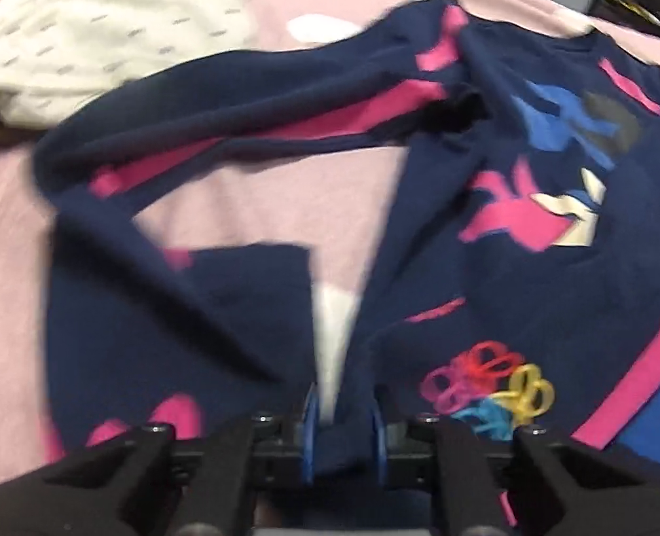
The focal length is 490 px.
Q1. What's the camera-distance offset of the spot at pixel (x=560, y=41) beyond the spot at pixel (x=175, y=40)?
A. 7 in
B. 4 in
C. 26 in
D. 14 in
A1. A

Q2. Depth reading at the spot at pixel (x=615, y=275)?
A. 58 in
B. 9 in
C. 17 in
D. 31 in
A2. B

Q3. how far away is the spot at pixel (x=57, y=401) from the camera in this shot
A. 4 in
B. 6 in
A3. B

